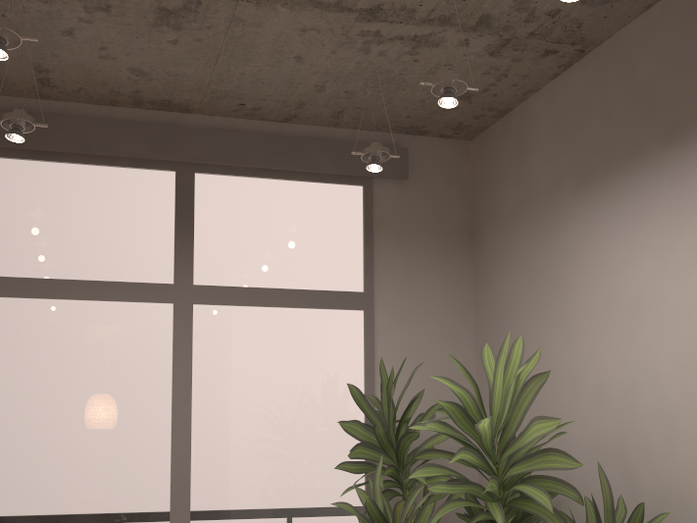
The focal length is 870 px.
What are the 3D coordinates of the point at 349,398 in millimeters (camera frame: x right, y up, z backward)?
(5, -729, -4555)

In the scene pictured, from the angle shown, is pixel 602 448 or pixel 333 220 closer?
pixel 602 448

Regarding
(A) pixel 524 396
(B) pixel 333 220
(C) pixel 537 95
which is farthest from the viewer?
(B) pixel 333 220

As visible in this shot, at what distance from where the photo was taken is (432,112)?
15.1ft

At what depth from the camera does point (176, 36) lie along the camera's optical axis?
12.2 ft

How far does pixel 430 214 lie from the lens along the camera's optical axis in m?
4.90

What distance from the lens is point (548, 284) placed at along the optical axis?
4122 mm

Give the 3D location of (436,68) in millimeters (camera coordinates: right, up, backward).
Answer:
(403, 879, -4067)

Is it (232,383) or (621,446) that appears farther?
(232,383)

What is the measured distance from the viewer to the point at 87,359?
13.8 ft

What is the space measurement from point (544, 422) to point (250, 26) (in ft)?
6.51

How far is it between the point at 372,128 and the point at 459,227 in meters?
0.74

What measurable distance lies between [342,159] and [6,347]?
1985 millimetres

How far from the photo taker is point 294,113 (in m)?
4.60

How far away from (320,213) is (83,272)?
50.1 inches

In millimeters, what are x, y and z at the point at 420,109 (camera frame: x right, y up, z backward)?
(369, 780, -4567)

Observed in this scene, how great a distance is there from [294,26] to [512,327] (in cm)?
185

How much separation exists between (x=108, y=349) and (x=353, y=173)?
63.2 inches

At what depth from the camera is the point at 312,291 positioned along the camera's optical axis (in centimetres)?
460

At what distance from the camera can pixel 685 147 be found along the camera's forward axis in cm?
326

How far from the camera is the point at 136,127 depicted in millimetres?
4447

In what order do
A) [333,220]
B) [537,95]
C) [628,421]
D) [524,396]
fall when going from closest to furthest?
[524,396], [628,421], [537,95], [333,220]

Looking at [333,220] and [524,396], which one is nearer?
[524,396]
